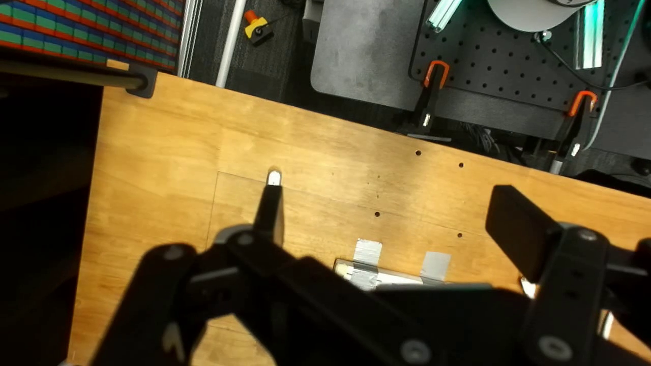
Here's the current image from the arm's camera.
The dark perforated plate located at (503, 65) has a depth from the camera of 55.0 centimetres.
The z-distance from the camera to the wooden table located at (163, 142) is 65.9 centimetres.
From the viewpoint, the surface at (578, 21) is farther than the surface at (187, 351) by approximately 43.9 centimetres.
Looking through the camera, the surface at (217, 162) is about 66.6 centimetres away.
